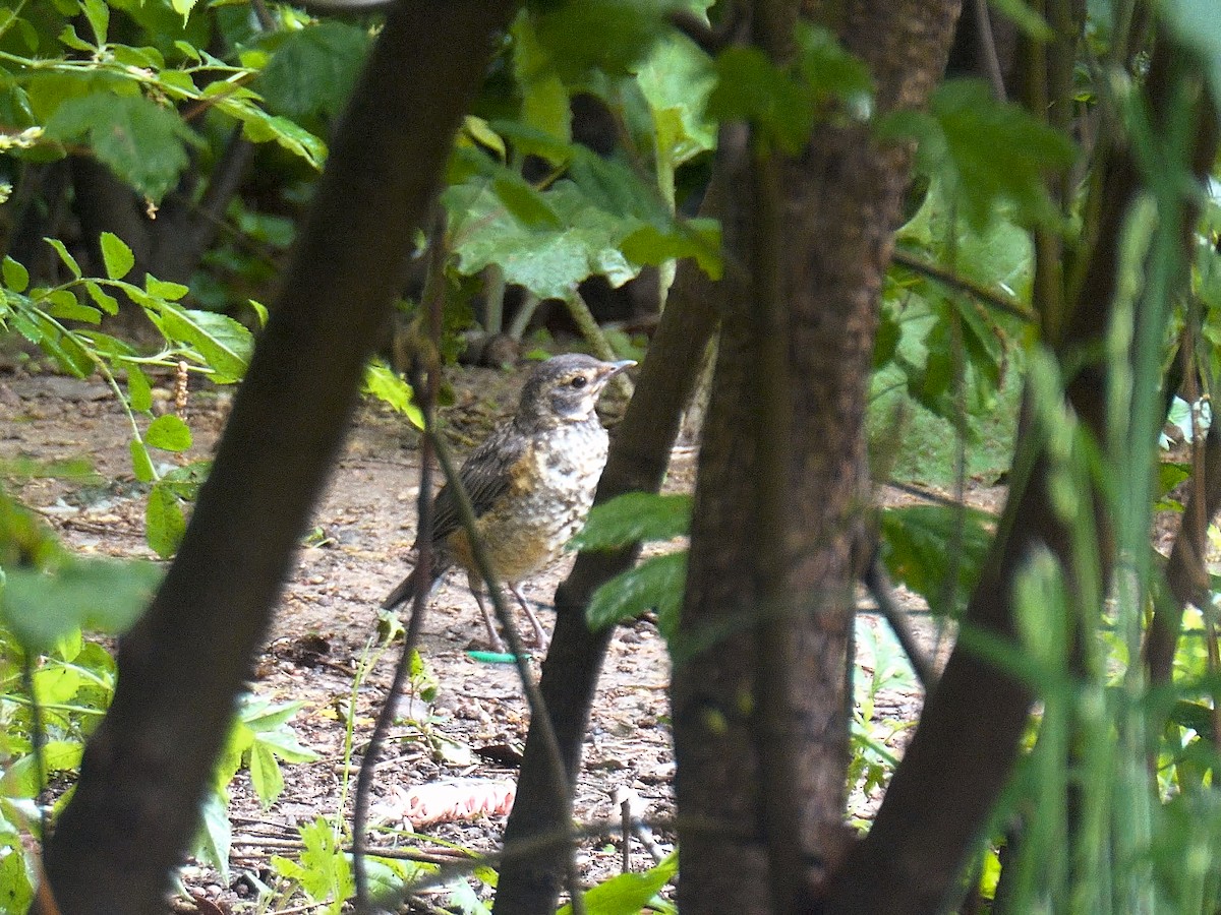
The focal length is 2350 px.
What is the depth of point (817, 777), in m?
0.608
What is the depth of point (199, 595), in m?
0.572
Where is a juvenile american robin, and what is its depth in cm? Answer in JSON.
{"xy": [526, 484], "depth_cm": 126.0}
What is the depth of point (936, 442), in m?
0.724
